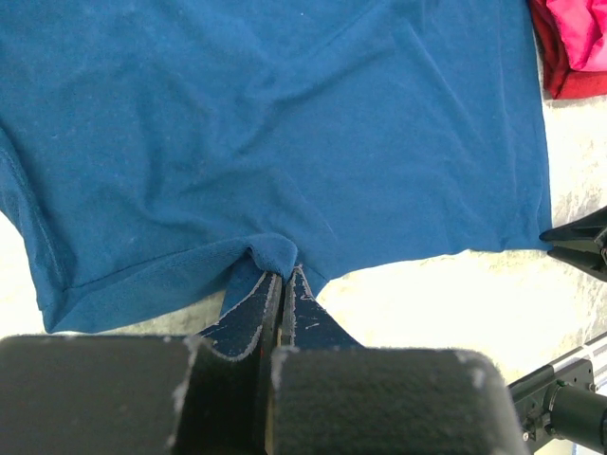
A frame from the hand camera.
- Does the spot at pixel (101, 140) fall at a range of less than 450 millimeters from the camera? Return JSON.
- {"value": true}
- Using depth, how far is the spot at pixel (304, 329) from the spot at pixel (101, 140) (mm)? Return JSON.
- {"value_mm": 201}
- Depth to the spot at pixel (398, 243), please. Report lengths in mm. Return JSON.
- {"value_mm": 349}
- From the camera, how far is the spot at pixel (121, 309) (mm)? Return JSON.
- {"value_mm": 228}
